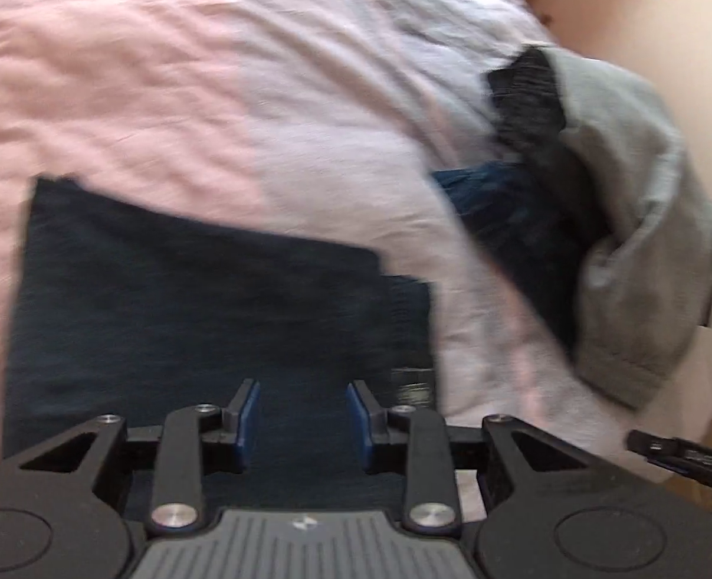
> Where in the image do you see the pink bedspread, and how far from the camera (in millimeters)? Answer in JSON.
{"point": [52, 85], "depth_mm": 348}
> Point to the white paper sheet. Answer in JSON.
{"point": null}
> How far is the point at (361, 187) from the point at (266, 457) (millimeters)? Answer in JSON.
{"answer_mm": 266}
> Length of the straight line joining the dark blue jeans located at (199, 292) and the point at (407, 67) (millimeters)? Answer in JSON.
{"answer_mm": 477}
